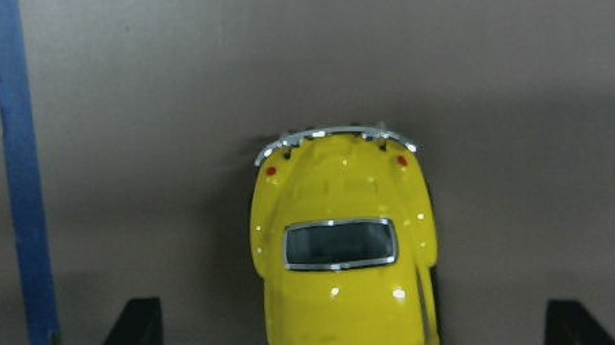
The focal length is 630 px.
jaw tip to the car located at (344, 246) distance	28 millimeters.
